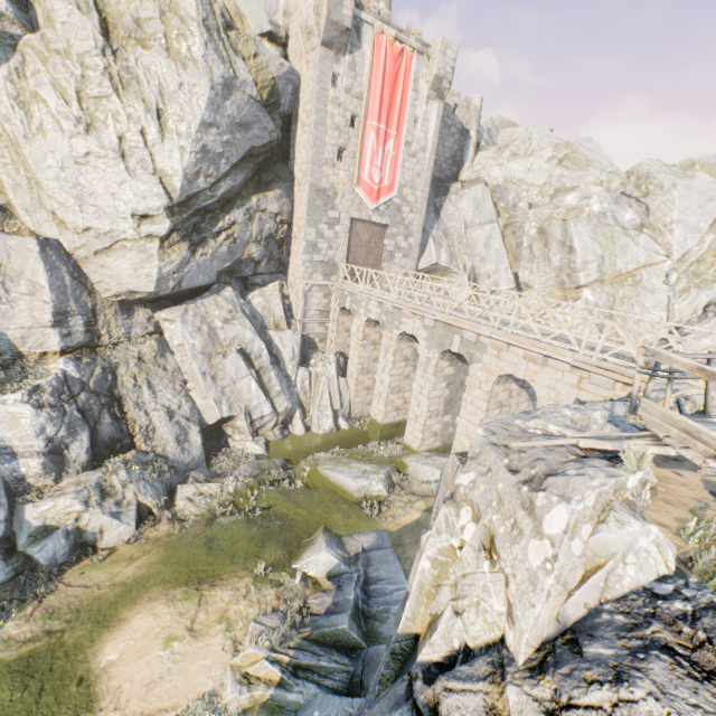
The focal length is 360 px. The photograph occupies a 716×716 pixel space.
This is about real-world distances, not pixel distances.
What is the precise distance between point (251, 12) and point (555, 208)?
2407 cm

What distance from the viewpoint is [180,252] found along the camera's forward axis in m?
17.2

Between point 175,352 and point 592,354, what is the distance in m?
17.8

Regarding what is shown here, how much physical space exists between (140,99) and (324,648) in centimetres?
2141

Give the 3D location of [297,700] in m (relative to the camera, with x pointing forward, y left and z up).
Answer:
(7.82, 1.33, -7.49)

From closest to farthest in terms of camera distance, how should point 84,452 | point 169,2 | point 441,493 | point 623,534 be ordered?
1. point 623,534
2. point 441,493
3. point 84,452
4. point 169,2

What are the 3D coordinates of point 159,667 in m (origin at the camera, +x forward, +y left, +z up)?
(8.40, 4.66, -7.26)

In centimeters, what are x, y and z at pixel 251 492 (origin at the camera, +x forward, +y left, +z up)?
(1460, 436, -550)

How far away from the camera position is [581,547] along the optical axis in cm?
312

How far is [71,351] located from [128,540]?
26.6 ft

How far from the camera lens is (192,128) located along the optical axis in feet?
52.8

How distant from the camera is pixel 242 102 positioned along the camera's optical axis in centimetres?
1773

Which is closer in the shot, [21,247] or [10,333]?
[10,333]

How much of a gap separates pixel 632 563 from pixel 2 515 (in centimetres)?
1653

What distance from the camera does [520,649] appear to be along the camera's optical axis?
2.79m

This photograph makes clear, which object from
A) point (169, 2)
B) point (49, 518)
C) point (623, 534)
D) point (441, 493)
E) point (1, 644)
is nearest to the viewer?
point (623, 534)

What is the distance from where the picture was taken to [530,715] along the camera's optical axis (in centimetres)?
243

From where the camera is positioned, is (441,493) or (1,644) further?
(1,644)

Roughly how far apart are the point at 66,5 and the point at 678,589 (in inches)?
1004

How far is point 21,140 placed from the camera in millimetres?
14922

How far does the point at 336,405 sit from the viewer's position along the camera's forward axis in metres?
21.8

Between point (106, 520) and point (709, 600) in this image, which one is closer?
point (709, 600)

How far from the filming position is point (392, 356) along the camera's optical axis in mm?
18922
